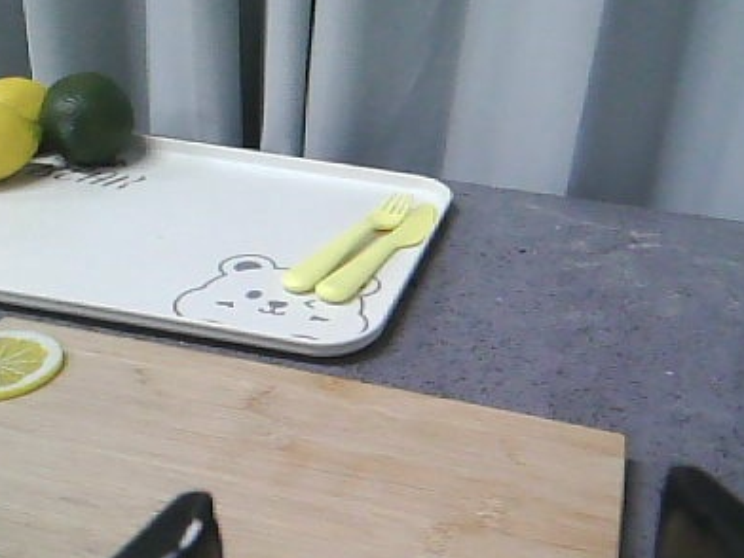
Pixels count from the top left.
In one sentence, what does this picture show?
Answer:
A white tray with a bear drawing, holding yellow utensils and fruit, sits on a gray surface behind a wooden board with a lemon slice on it.
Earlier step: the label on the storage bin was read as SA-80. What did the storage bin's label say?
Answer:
It said SA-80.
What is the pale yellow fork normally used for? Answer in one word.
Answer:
Eating
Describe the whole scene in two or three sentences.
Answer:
A light wooden board with a lemon slice at its left edge lies in the foreground, with dark gripper tips showing at the bottom of the view. Behind it is a white tray with a cartoon bear, a pale yellow fork and knife, and yellow and dark green fruit at the far left. The items rest on a speckled gray surface in front of blue-gray curtains.
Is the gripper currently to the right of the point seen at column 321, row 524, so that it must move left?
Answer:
Yes
